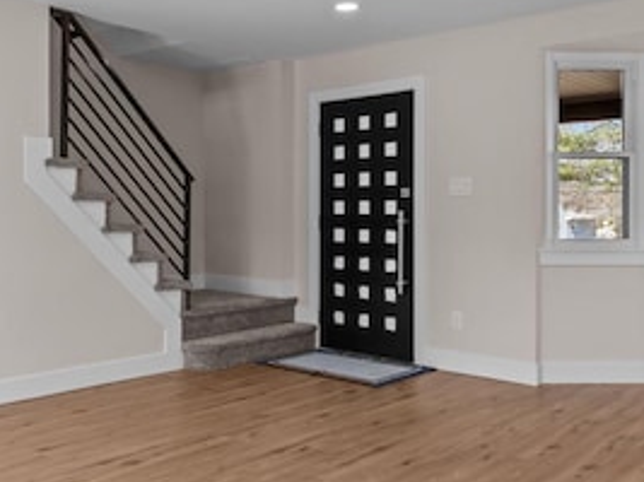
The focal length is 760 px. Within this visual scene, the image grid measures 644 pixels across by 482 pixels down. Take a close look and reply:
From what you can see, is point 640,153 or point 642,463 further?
point 640,153

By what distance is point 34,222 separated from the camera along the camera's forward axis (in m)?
4.50

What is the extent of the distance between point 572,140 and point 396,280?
1581 millimetres

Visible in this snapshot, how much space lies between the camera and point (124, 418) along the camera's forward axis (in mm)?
4100

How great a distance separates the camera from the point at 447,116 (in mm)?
5464

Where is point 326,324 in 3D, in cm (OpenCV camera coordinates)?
(2, 67, 623)

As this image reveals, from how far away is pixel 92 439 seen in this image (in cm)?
371

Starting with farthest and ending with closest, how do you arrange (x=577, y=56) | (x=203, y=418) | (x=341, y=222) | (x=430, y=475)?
1. (x=341, y=222)
2. (x=577, y=56)
3. (x=203, y=418)
4. (x=430, y=475)

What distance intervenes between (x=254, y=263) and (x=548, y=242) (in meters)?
2.54

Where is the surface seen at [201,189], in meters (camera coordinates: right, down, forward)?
(-1.15, -0.49, 7.04)

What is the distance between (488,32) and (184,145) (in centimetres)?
296

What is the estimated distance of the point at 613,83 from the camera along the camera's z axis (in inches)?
208

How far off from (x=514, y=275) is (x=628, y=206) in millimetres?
892

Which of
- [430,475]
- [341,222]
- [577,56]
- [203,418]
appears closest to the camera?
[430,475]

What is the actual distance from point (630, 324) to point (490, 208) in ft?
3.82

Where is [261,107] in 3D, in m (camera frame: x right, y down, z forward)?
(-0.54, -1.17, 6.51)

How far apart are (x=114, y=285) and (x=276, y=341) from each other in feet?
4.65

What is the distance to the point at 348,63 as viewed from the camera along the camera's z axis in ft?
19.7

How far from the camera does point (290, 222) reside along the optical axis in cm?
634

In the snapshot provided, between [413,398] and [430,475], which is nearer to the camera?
[430,475]

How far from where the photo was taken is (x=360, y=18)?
4.97 metres

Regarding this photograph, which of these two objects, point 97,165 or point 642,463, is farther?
point 97,165

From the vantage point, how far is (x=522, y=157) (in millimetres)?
5148
